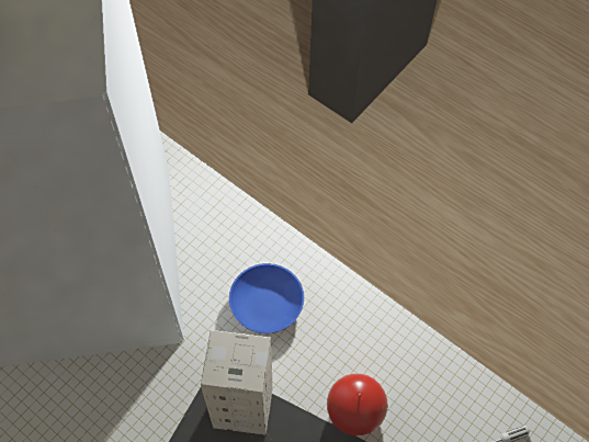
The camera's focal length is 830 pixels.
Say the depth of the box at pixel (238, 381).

Depth: 96cm.

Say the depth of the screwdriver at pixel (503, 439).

Depth: 112cm.

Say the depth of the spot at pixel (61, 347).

Depth: 114cm.

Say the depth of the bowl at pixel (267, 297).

Depth: 123cm.

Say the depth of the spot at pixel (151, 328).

Depth: 113cm.

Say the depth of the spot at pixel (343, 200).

Depth: 234cm.

